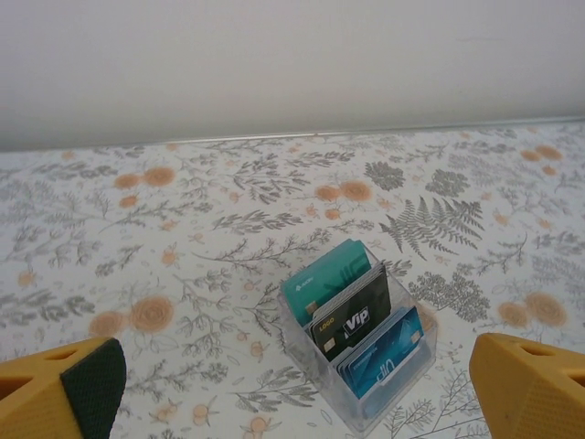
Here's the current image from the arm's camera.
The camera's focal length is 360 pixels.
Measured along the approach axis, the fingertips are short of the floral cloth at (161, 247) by 278 mm.
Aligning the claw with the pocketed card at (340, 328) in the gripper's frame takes 39 mm right and 137 mm down.
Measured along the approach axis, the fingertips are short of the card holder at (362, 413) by 112 mm.
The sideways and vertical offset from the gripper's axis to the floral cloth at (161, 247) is 147 mm left and 128 mm down.
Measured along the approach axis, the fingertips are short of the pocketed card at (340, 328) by 161 mm.
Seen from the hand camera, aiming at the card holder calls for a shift down.
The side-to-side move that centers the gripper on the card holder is 53 mm right.
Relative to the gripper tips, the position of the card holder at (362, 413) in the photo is lower.
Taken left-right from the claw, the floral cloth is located 147 mm left.
